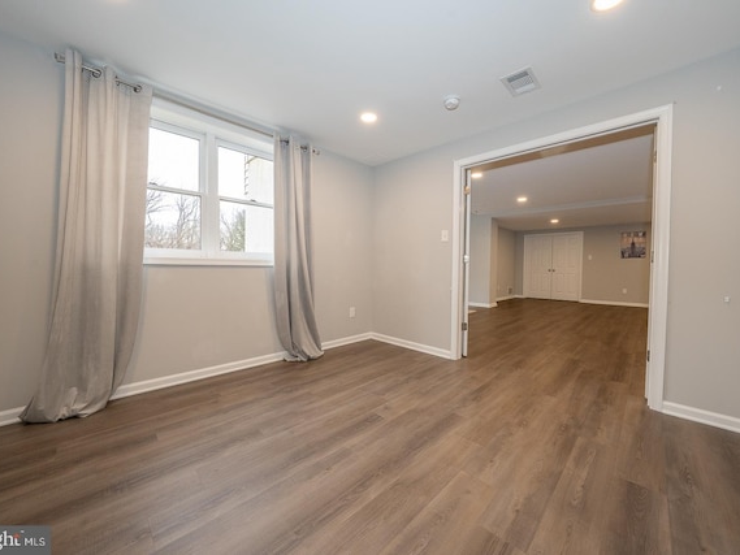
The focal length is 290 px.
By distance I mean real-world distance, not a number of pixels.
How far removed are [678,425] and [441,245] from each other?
235 cm

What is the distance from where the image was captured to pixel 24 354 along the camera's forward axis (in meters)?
1.98

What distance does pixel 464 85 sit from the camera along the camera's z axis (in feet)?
7.34

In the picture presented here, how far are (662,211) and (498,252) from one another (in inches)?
269

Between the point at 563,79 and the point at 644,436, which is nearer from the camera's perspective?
the point at 644,436

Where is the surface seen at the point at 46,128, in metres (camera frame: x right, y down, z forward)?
(-2.18, -1.01, 2.03)

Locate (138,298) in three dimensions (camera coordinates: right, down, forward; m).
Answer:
(-1.77, 0.16, 2.29)

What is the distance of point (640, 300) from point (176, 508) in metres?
10.2

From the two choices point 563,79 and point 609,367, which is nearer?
point 563,79

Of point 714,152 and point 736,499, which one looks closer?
point 736,499

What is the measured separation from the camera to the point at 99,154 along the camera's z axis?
212 centimetres

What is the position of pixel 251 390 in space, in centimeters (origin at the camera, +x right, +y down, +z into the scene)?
(-99, 95, 248)

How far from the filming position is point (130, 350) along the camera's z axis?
226 cm

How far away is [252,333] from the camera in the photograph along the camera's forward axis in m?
3.05

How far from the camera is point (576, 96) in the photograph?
233 cm

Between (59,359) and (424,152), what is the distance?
3742 millimetres

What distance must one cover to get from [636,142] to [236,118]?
14.0 ft

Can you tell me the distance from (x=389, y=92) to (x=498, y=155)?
1.26 m

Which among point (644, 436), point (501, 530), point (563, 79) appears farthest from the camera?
point (563, 79)

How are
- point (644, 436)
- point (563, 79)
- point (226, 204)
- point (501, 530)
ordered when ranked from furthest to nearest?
point (226, 204) → point (563, 79) → point (644, 436) → point (501, 530)

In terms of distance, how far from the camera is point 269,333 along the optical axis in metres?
3.17

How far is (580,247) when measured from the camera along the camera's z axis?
27.9 feet

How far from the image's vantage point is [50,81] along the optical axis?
2.04 m
